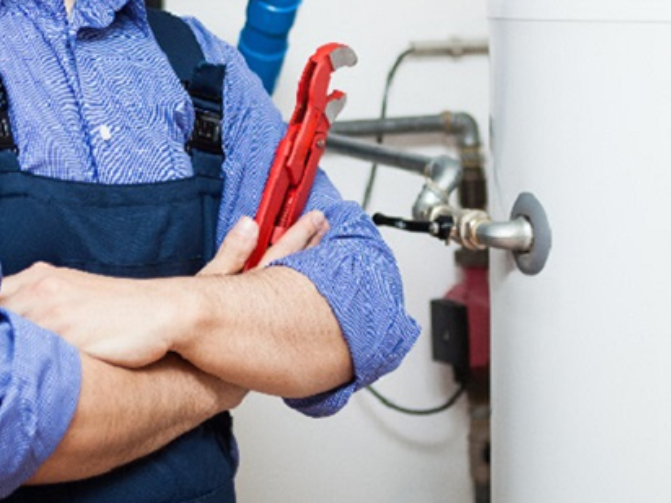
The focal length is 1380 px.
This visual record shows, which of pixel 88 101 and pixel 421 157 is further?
pixel 421 157

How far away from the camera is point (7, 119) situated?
3.32 ft

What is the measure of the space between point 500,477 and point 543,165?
365 mm

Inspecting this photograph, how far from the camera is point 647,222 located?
46.2 inches

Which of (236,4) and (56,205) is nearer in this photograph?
(56,205)

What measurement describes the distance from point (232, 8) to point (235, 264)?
0.80m

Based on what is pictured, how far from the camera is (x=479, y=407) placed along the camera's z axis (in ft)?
6.56

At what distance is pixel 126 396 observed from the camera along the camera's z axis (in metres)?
0.97

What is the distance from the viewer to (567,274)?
1.24 meters

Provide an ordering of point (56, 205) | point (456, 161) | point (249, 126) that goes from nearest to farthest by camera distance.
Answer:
point (56, 205) < point (249, 126) < point (456, 161)

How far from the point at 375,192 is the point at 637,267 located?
2.64 feet

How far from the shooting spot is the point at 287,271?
43.0 inches

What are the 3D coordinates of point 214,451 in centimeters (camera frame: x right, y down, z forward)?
(-10, 16, 112)

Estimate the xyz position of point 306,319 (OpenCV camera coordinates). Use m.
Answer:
(-0.02, 0.05, 1.07)

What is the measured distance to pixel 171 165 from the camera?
3.65ft

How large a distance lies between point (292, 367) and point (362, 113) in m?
0.91

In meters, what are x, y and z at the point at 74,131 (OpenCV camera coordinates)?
(-0.20, -0.09, 1.06)

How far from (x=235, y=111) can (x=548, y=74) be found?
28 centimetres

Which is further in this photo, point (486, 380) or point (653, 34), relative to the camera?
point (486, 380)

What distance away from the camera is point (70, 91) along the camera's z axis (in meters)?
1.07

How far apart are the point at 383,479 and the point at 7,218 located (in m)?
1.14

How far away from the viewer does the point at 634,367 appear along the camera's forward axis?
3.97 ft

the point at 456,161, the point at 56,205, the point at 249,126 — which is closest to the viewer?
the point at 56,205
